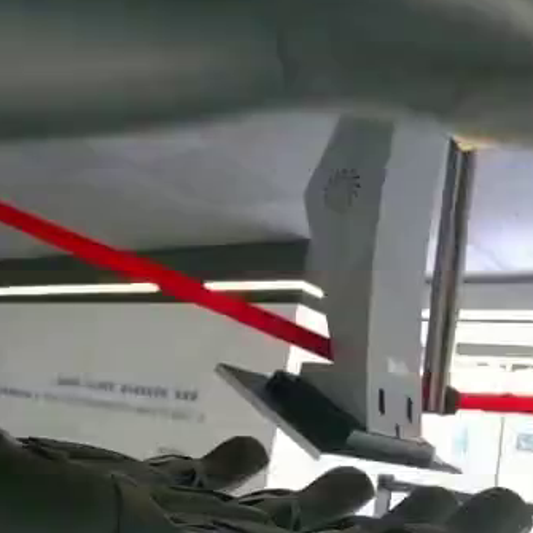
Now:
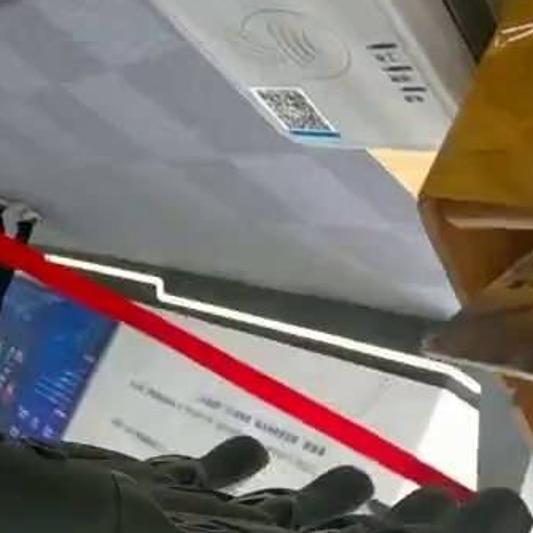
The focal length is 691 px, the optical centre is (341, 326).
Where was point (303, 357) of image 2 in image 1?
[154, 312]
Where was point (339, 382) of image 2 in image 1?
[196, 326]
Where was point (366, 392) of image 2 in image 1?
[225, 328]
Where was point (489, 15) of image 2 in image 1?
out of view
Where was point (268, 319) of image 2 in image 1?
[109, 284]
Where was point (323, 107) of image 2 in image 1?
out of view
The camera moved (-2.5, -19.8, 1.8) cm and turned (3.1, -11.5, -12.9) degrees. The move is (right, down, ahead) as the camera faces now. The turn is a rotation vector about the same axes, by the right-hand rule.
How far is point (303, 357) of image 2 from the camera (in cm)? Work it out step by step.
Match in image 1: (154, 312)
Lens distortion: small
Without the rotation = (154, 312) rotated by (-3.1, 11.5, 12.9) degrees = (299, 324)
Shift in y = 324 - 357 = -33 px
Pixels from centre = 324 - 326 = -2 px
Depth = (focal length · move down - pixels from centre · move ahead) / shift = (691 · (-19.8) - (-2) · 1.8) / (-33) = (-13681.8 - (-3.6)) / (-33) = -13678.2 / (-33) = 414.5 cm
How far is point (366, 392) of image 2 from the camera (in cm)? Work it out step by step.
Match in image 1: (225, 328)
Lens distortion: small
Without the rotation = (225, 328) rotated by (-3.1, 11.5, 12.9) degrees = (362, 355)
Shift in y = 355 - 392 = -37 px
Pixels from centre = 355 - 326 = 29 px
Depth = (focal length · move down - pixels from centre · move ahead) / shift = (691 · (-19.8) - 29 · 1.8) / (-37) = (-13681.8 - 52.2) / (-37) = -13734 / (-37) = 371.2 cm
